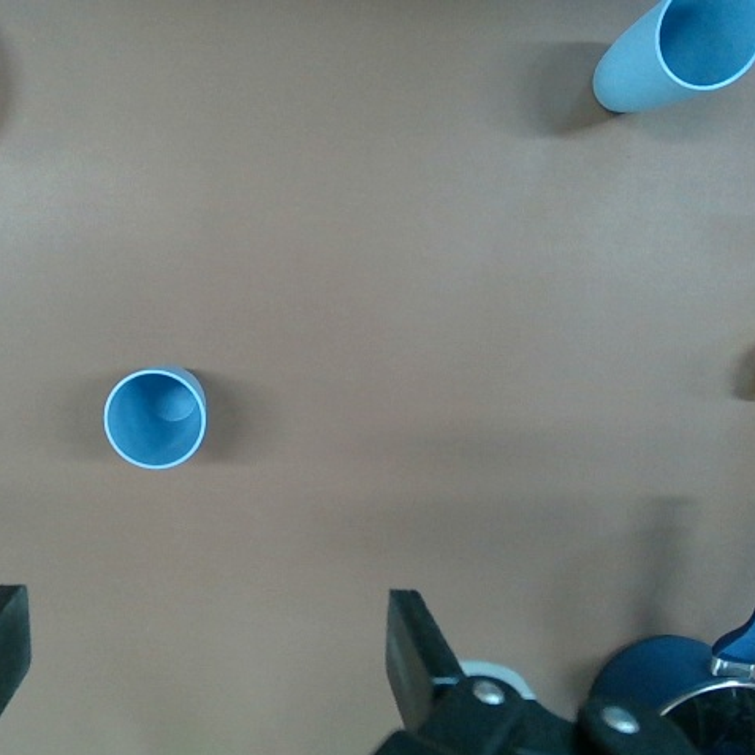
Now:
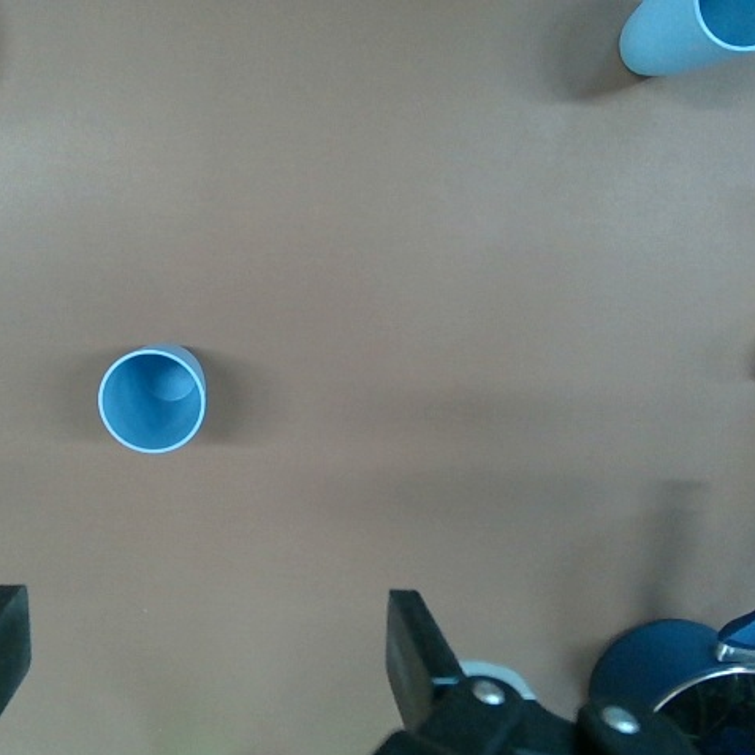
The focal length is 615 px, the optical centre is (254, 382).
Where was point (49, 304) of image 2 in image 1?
[57, 328]
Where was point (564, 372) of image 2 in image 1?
[552, 391]
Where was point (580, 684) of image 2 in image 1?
[578, 702]
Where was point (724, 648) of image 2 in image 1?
[717, 662]
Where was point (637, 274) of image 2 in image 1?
[618, 297]
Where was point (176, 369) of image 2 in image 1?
[178, 389]
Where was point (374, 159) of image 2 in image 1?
[365, 190]
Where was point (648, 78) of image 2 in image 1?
[620, 114]
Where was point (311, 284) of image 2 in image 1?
[306, 308]
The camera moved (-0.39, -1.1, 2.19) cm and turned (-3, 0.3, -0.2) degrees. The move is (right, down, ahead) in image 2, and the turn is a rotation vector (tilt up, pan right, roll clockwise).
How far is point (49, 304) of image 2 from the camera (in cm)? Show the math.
Match in image 1: (57, 328)
Lens distortion: small
Without the rotation = (57, 328) rotated by (3, -0.3, 0.2) degrees = (52, 295)
Parallax in y = 295 - 304 = -9 px, too small to triangulate
Depth by eye: about 54.0 cm
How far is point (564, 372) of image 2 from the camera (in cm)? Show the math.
Match in image 1: (552, 391)
Lens distortion: small
Without the rotation = (552, 391) rotated by (3, -0.3, 0.2) degrees = (548, 360)
Parallax in x = 548 - 564 = -16 px
Pixels from centre = 548 - 254 = 294 px
Depth = (focal length * move right - pixels from centre * move ahead) / parallax = (615 * (-0.39) - 294 * 2.19) / (-16) = (-239.85 - 643.86) / (-16) = -883.71 / (-16) = 55.2 cm
